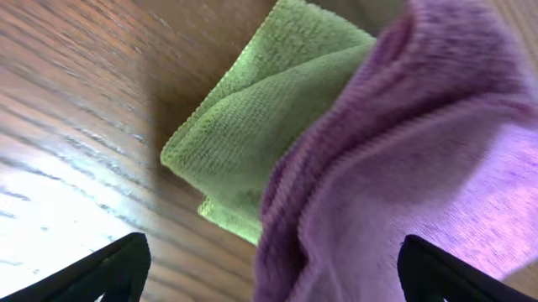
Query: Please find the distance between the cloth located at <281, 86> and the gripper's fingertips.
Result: The straight-line distance between the gripper tips and the cloth located at <281, 86> is 6.4 centimeters.
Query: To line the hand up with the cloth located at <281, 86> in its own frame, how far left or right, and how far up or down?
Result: In the gripper frame, pointing the fingers straight at the cloth located at <281, 86> calls for a shift of 0.5 centimeters right and 4.6 centimeters up.
